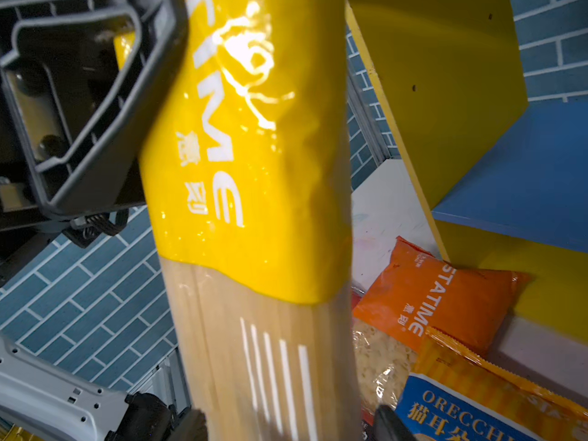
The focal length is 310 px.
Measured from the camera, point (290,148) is 6.5 centimetres away.
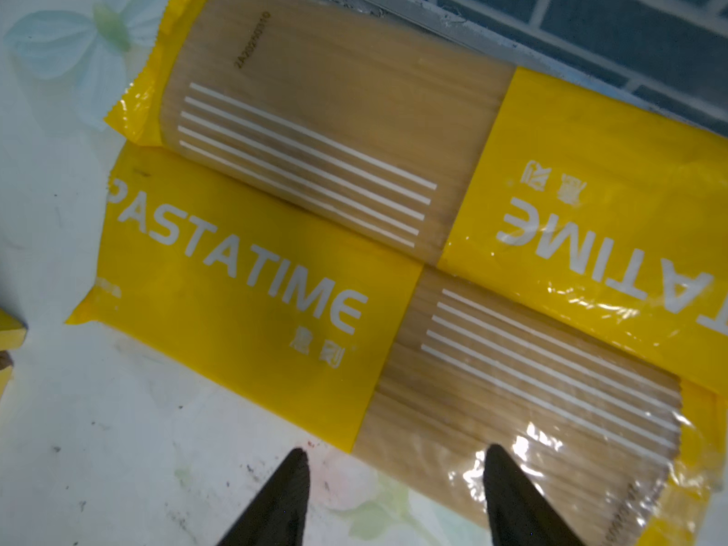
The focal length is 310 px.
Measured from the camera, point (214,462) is 16.4 centimetres away.
